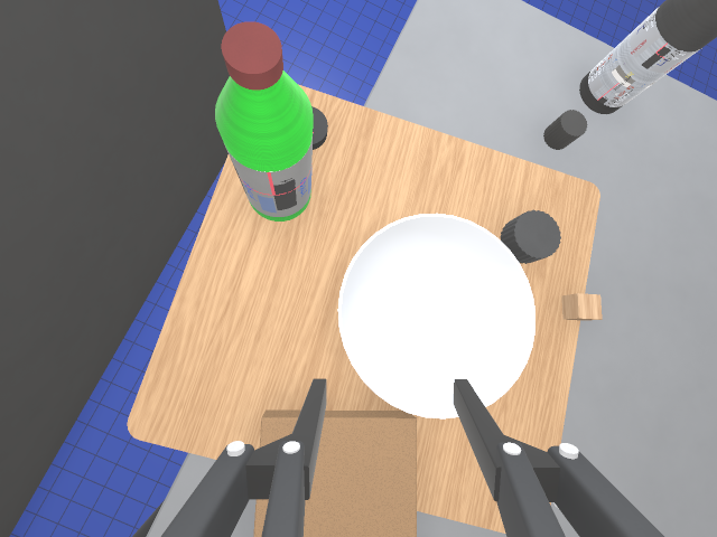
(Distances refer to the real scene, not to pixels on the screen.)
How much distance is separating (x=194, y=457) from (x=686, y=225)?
0.576m

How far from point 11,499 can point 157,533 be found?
2.538 ft

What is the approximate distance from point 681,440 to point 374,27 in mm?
1267

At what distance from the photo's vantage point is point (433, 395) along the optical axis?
358mm

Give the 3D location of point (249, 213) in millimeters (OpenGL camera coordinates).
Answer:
(-108, 55, -387)

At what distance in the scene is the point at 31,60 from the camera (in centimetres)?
43.9

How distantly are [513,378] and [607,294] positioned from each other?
0.543ft

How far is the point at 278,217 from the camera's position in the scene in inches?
14.82

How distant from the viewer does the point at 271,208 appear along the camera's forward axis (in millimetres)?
350

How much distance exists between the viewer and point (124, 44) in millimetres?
556

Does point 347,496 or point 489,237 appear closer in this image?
point 347,496

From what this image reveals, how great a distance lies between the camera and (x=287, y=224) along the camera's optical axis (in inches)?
15.37

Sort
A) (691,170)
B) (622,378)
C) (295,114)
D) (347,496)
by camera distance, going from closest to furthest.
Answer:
(295,114), (347,496), (622,378), (691,170)

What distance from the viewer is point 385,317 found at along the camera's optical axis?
38.3 cm

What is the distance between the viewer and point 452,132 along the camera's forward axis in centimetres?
43.3

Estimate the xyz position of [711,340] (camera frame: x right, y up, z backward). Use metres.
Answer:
(0.389, -0.080, -0.430)

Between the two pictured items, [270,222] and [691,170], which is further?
[691,170]

